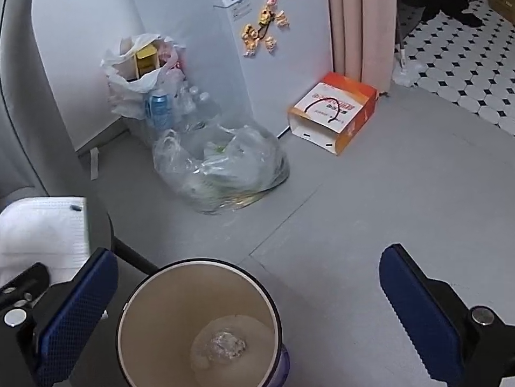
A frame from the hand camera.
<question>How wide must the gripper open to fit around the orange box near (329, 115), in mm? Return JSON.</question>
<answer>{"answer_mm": 222}</answer>
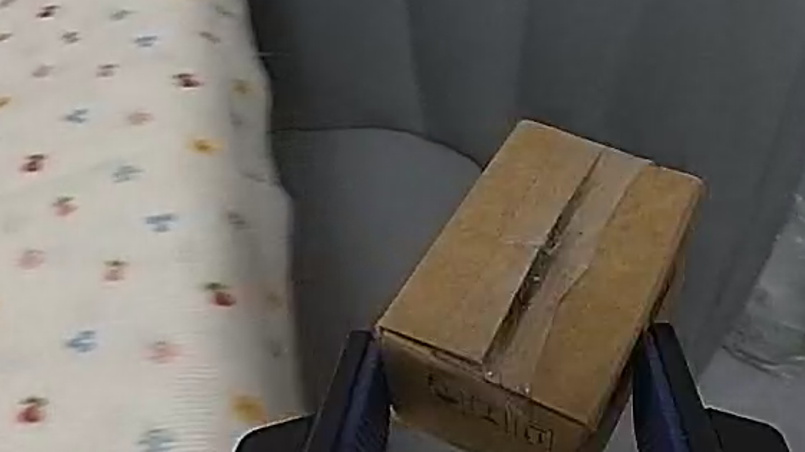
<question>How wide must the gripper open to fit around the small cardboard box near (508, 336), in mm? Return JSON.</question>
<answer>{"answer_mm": 31}</answer>
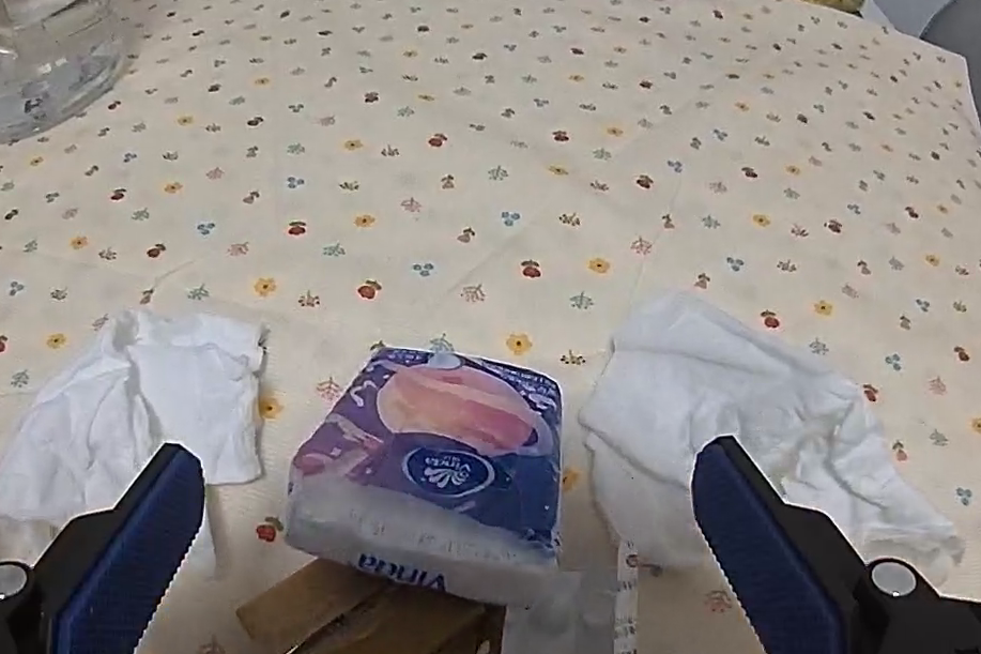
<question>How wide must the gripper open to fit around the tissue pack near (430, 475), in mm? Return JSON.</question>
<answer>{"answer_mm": 56}</answer>
